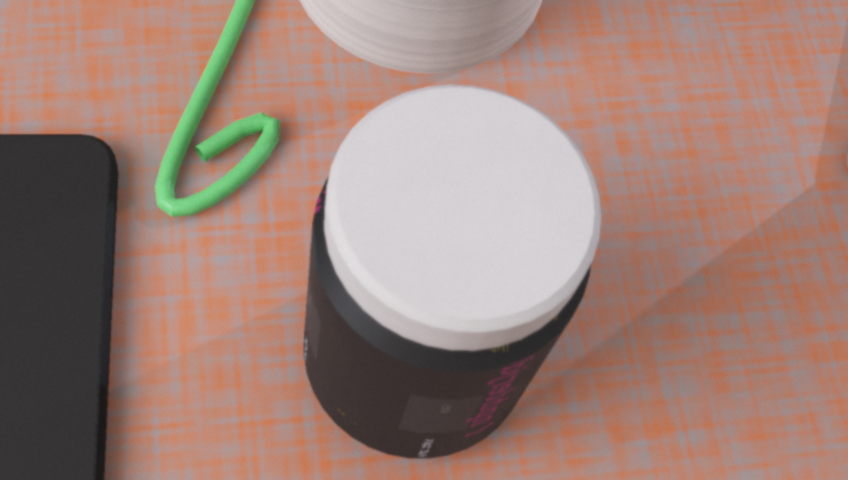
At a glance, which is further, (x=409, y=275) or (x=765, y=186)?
(x=765, y=186)

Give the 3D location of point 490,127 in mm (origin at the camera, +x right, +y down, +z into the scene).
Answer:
(15, -25, 252)

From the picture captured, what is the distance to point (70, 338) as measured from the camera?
314 millimetres

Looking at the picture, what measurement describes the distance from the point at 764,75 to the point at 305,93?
0.514 feet

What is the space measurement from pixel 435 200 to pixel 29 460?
0.448ft

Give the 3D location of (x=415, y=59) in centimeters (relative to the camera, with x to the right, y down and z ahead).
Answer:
(-0.3, -5.8, 36.8)

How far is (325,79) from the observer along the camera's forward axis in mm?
369

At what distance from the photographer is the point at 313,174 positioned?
1.162ft

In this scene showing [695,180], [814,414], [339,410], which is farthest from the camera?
[695,180]

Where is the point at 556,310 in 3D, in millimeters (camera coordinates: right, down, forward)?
(28, 15, 243)

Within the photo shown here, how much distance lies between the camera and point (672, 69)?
388 mm

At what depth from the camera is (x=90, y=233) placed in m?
0.33

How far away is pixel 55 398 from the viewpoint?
0.31m

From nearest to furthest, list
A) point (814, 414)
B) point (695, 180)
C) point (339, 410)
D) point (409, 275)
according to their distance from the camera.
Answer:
point (409, 275) → point (339, 410) → point (814, 414) → point (695, 180)

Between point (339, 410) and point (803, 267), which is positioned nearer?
point (339, 410)

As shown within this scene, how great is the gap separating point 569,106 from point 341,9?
0.08m

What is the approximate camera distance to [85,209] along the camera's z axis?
33.1cm

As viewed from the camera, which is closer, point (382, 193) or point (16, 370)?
point (382, 193)

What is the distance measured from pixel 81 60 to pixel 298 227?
89mm

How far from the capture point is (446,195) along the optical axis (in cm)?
24.3

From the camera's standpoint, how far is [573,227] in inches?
9.59

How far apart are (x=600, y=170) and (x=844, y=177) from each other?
0.271ft

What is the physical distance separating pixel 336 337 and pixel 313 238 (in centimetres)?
2.4
